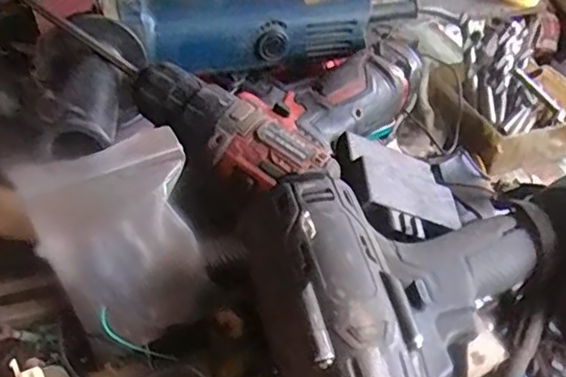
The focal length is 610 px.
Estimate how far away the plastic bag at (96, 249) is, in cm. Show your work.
Edges: (89, 155), (148, 345)
True size ~ 11.3 cm
Apparent size = sqrt((148 - 89)**2 + (345 - 155)**2) = 199 px
Distance = focal length * true size / apparent size = 610 * 11.3 / 199 = 34.6 cm
